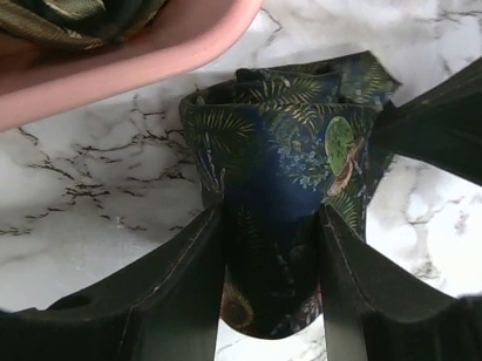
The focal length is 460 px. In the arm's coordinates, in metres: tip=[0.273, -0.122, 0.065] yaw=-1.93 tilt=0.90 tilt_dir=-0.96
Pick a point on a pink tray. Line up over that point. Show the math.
Pink tray: pixel (19, 86)
Going straight down, the gripper lands at: (269, 214)
Error right in the image ≈ -0.070 m
Error up in the image ≈ 0.043 m
Image right, in the arm's axes = (cos(yaw), sin(yaw)) = (cos(-1.93), sin(-1.93)) = (-0.352, -0.936)
Image up, in the arm's axes = (-sin(yaw), cos(yaw)) = (0.936, -0.352)
Move = error right × image right + error up × image up = -0.070 × (-0.352, -0.936) + 0.043 × (0.936, -0.352) = (0.065, 0.050) m
Target = tip + move = (0.273, -0.122) + (0.065, 0.050) = (0.338, -0.072) m
Length of the move = √(0.065² + 0.050²) = 0.082 m
Lined up already (within 0.02 m)? 0.082 ≥ 0.02, so no
